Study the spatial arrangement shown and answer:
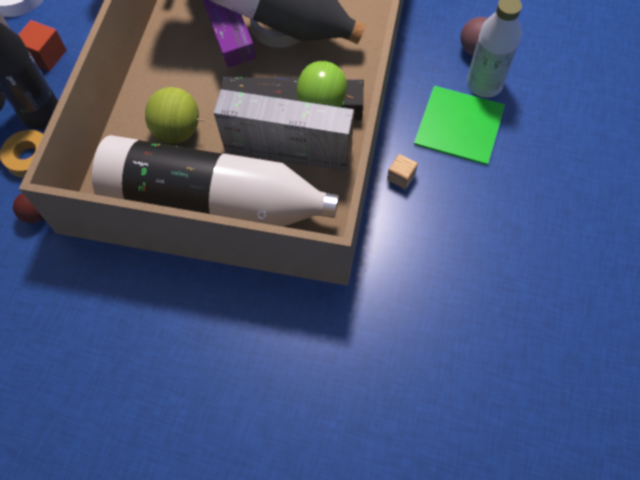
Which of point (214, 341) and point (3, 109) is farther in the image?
point (3, 109)

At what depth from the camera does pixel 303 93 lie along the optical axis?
0.880 meters

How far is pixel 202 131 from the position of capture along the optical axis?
0.964m

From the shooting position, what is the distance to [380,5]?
106.5 cm

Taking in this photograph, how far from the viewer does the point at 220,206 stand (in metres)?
0.836

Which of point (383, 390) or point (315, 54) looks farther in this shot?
point (315, 54)

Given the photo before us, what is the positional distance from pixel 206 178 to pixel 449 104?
1.252 feet

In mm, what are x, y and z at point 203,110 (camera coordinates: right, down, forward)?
(-172, -191, 981)

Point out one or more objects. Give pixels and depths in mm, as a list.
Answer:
- cube (43, 44): 984 mm
- block (402, 171): 899 mm

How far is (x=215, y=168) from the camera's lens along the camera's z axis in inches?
32.82

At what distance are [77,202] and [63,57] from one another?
0.354 m

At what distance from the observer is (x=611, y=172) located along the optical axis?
0.928 m

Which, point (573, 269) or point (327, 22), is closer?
point (573, 269)

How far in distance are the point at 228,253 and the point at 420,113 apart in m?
0.358

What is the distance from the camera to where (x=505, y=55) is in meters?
0.906

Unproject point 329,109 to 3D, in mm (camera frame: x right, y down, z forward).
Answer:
(12, -168, 859)

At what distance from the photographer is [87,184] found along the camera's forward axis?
92.9cm

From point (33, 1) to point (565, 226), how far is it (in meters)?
0.885
